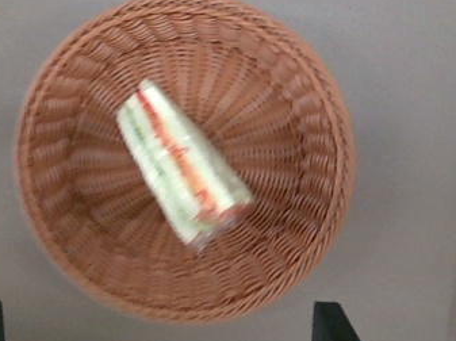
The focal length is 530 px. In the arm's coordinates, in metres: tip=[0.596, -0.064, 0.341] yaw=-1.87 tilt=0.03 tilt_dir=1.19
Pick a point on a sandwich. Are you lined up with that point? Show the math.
Sandwich: pixel (181, 164)
Going straight down, the gripper lands at: (192, 157)
Error right in the image ≈ -0.008 m
Error up in the image ≈ -0.006 m
Image right, in the arm's axes = (cos(yaw), sin(yaw)) = (cos(-1.87), sin(-1.87)) = (-0.295, -0.956)
Image up, in the arm's axes = (-sin(yaw), cos(yaw)) = (0.956, -0.295)
Move = error right × image right + error up × image up = -0.008 × (-0.295, -0.956) + (-0.006) × (0.956, -0.295) = (-0.003, 0.009) m
Goal = tip + move = (0.596, -0.064) + (-0.003, 0.009) = (0.593, -0.055) m
Distance to move = √((-0.003)² + 0.009²) = 0.009 m
Lined up (within 0.02 m)? 0.009 < 0.02, so yes
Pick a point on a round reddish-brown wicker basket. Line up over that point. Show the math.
Round reddish-brown wicker basket: pixel (62, 202)
Going straight down, the gripper lands at: (192, 157)
Error right in the image ≈ -0.124 m
Error up in the image ≈ -0.056 m
Image right, in the arm's axes = (cos(yaw), sin(yaw)) = (cos(-1.87), sin(-1.87)) = (-0.295, -0.956)
Image up, in the arm's axes = (-sin(yaw), cos(yaw)) = (0.956, -0.295)
Move = error right × image right + error up × image up = -0.124 × (-0.295, -0.956) + (-0.056) × (0.956, -0.295) = (-0.017, 0.135) m
Goal = tip + move = (0.596, -0.064) + (-0.017, 0.135) = (0.579, 0.071) m
Distance to move = √((-0.017)² + 0.135²) = 0.136 m
Lined up already (within 0.02 m)? 0.136 ≥ 0.02, so no
